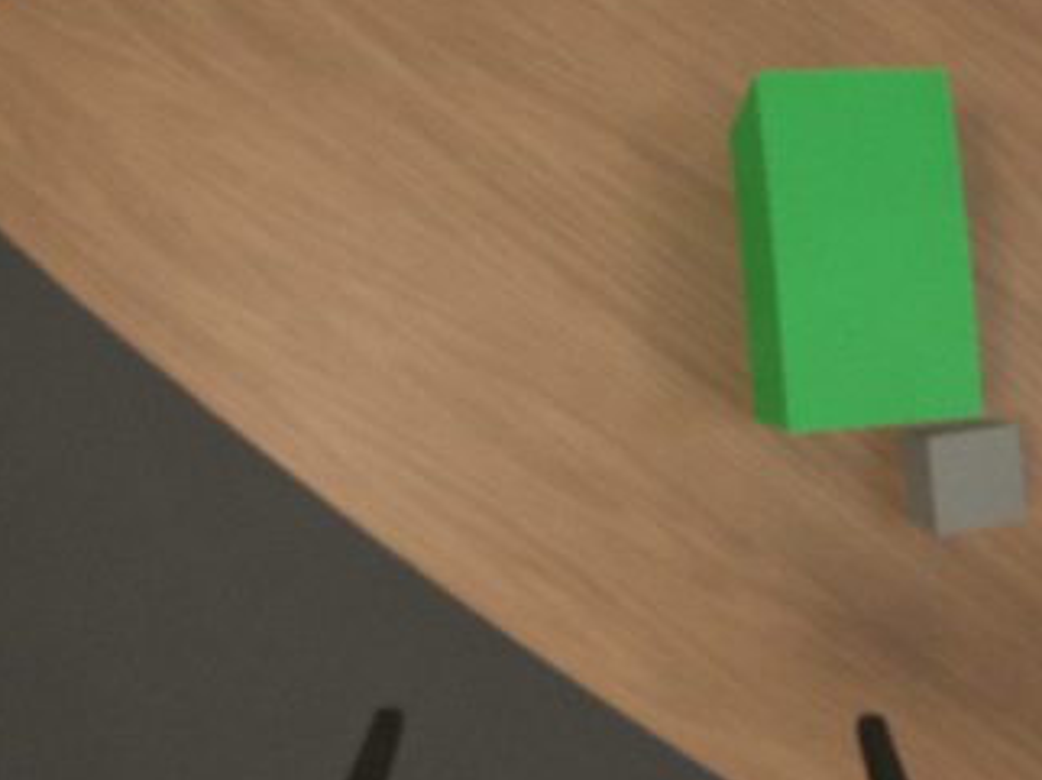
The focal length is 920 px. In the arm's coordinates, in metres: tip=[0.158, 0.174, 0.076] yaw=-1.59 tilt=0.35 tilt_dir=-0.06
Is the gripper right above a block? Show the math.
Block: at (852, 250)
Spot straight below the gripper: (625, 539)
Gap right in the picture ~ 0.062 m
Gap up in the picture ~ 0.093 m
Picture right, in the arm's axes = (cos(yaw), sin(yaw)) = (cos(-1.59), sin(-1.59)) = (-0.019, -1.000)
Picture up, in the arm's axes = (-sin(yaw), cos(yaw)) = (1.000, -0.019)
Move = gap right * picture right + gap up * picture up = 0.062 * (-0.019, -1.000) + 0.093 * (1.000, -0.019) = (0.092, -0.064) m
New position = tip + move = (0.158, 0.174) + (0.092, -0.064) = (0.250, 0.110) m
Distance to move = sqrt(0.092**2 + (-0.064)**2) = 0.112 m
Lined up (within 0.02 m)? 0.112 >= 0.02, so no
